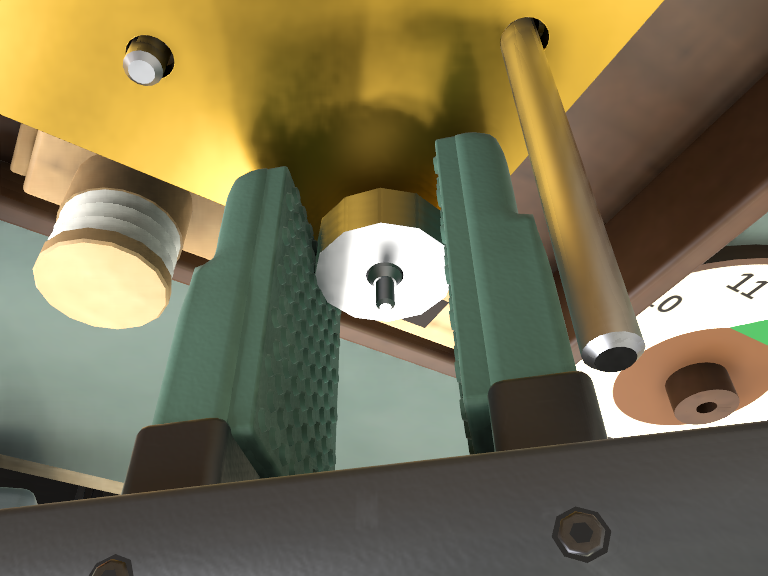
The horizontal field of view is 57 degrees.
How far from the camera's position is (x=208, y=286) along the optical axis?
10.1cm

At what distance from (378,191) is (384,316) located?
0.025 metres

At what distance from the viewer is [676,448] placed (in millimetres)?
64

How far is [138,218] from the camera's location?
141 millimetres

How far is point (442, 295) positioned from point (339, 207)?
2.5 centimetres

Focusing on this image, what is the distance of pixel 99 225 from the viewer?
137 millimetres

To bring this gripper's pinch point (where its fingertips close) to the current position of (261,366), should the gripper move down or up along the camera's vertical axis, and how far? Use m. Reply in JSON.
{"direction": "down", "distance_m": 0.020}

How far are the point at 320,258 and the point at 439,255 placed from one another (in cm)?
2.1

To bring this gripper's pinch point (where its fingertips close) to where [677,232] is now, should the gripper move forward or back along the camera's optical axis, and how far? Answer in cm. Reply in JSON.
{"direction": "forward", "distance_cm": 3.7}

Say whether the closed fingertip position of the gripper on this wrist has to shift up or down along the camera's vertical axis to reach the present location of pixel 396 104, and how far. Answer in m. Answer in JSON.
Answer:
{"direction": "up", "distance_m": 0.020}

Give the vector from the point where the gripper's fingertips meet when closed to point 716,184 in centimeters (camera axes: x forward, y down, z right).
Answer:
(3.1, -1.4, 7.6)

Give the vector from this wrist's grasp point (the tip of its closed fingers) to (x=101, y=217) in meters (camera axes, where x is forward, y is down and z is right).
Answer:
(0.006, -0.003, -0.054)

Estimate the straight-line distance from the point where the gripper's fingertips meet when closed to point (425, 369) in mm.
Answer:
137

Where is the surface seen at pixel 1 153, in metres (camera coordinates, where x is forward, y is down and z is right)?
(0.174, -0.033, -0.094)

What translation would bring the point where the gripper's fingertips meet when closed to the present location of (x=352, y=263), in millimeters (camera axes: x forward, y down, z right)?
(-8, 6, -5)

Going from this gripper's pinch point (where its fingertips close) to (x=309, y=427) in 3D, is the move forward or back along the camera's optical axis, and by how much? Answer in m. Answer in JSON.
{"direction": "back", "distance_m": 0.025}

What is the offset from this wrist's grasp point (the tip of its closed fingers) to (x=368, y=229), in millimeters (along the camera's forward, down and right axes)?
(-13, 0, -2)

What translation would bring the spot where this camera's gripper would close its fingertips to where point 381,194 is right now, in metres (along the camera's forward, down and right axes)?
(-0.009, -0.006, 0.000)

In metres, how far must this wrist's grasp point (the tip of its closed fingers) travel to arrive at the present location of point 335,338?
0.022

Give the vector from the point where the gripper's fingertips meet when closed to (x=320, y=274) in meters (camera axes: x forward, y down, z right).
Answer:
(-0.006, 0.008, -0.011)
